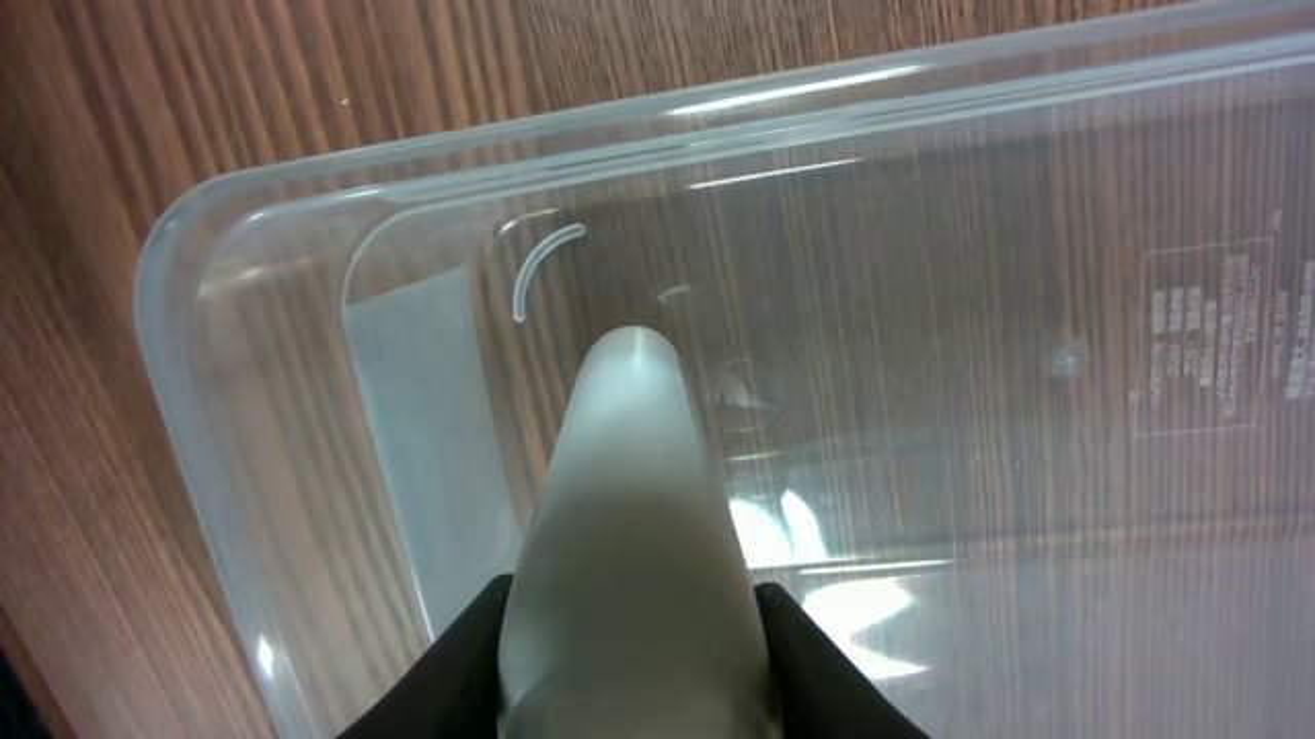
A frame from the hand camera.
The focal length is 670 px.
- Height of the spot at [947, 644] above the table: 0 mm
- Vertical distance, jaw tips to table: 95 mm
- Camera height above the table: 176 mm
